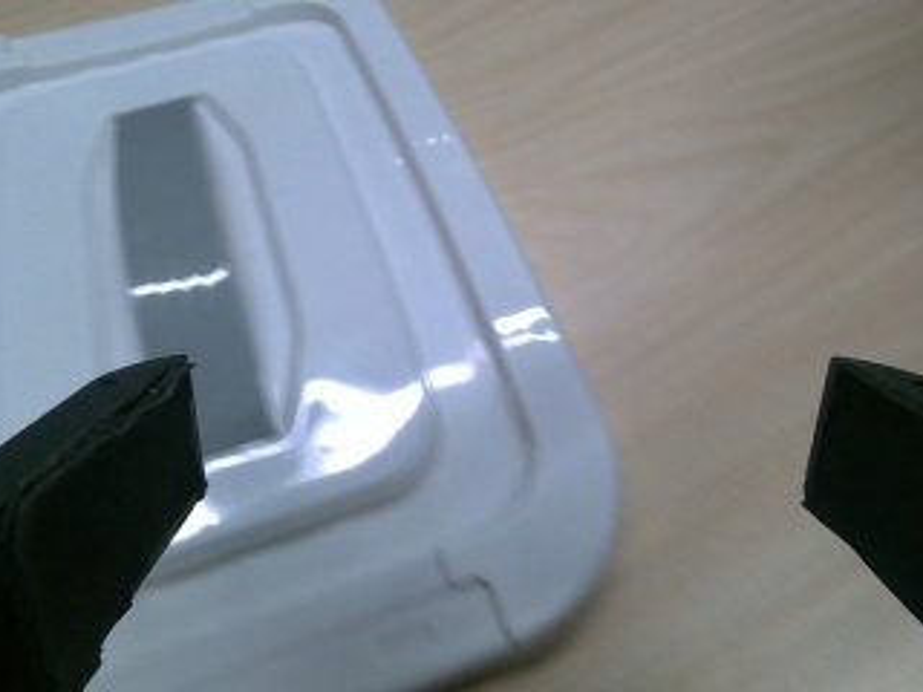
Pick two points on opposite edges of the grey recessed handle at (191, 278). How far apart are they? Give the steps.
True size ≈ 3.0 cm
Opposite edges: (128, 294), (232, 269)
Size in the image = sqrt((232 - 128)^2 + (294 - 269)^2) = 107 px
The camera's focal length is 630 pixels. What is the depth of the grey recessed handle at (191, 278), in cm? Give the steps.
Distance from the camera = focal length * true size / size in the image = 630 * 3.0 / 107 = 17.7 cm
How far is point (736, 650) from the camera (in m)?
0.133
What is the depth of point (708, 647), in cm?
13.3
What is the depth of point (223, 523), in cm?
14.7
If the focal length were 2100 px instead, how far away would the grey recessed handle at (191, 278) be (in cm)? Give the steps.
Distance from the camera = focal length * true size / size in the image = 2100 * 3.0 / 107 = 58.9 cm
